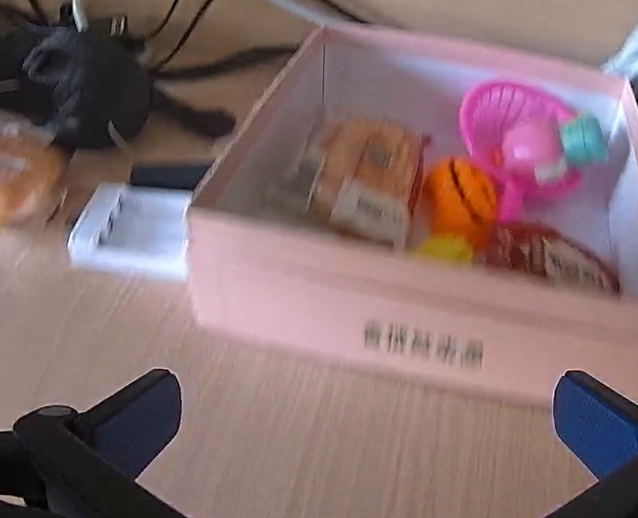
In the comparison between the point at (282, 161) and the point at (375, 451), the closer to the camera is the point at (375, 451).
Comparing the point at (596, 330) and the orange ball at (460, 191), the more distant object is the orange ball at (460, 191).
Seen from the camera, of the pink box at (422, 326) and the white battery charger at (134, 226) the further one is the white battery charger.
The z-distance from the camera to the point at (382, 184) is 283 millimeters.
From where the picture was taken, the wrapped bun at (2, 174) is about 278 millimeters away.
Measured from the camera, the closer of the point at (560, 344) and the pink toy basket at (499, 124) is the point at (560, 344).
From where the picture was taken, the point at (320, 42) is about 333 millimeters away.
